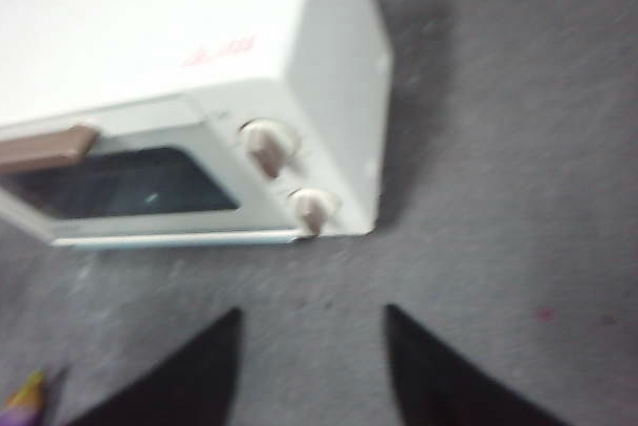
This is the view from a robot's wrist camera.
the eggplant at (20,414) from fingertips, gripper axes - 26 cm to the left, 25 cm down, 22 cm forward
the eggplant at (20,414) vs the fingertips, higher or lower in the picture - lower
